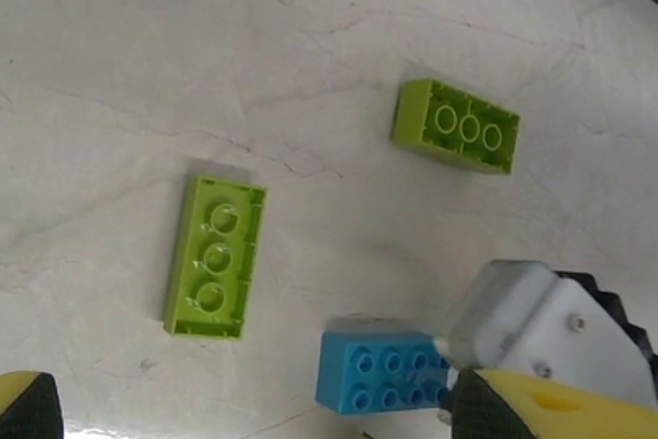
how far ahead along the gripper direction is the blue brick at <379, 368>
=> 5.9 inches
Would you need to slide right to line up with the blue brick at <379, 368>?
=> Yes
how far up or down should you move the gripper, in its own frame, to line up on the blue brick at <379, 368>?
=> Down 5.4 inches
